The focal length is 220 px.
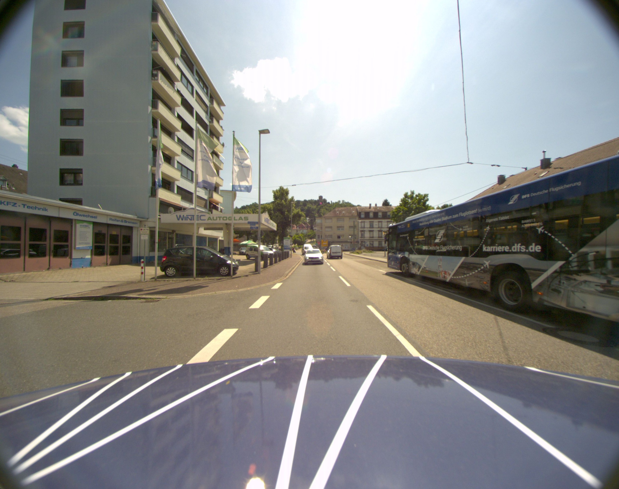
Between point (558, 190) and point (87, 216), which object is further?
point (87, 216)

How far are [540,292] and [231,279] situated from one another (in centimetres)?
1090

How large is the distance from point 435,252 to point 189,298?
30.1ft

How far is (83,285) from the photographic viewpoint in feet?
32.0

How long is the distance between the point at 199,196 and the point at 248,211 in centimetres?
3661

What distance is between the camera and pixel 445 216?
7.55 meters

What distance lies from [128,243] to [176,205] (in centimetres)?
555

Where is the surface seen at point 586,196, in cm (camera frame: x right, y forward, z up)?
(460, 362, 85)

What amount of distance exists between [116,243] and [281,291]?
19348 millimetres

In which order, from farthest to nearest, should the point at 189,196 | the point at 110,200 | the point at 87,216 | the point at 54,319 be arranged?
1. the point at 189,196
2. the point at 110,200
3. the point at 87,216
4. the point at 54,319

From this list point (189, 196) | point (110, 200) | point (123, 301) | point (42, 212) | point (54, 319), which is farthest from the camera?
point (189, 196)

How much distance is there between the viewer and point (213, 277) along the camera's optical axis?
1188cm

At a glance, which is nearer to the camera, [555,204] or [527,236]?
[555,204]

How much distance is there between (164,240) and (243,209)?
44.7m

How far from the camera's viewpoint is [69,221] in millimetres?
13698

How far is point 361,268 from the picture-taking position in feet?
54.3

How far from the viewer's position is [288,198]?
146 ft

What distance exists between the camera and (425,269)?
8.84m

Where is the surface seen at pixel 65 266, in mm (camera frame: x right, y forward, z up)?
(-15226, 13474, -1236)

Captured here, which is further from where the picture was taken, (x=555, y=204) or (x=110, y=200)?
(x=110, y=200)

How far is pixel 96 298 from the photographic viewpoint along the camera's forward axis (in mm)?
7387

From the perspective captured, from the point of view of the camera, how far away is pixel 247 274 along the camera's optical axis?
12979 mm

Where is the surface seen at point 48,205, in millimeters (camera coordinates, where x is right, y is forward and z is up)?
(-14655, 12159, 2287)
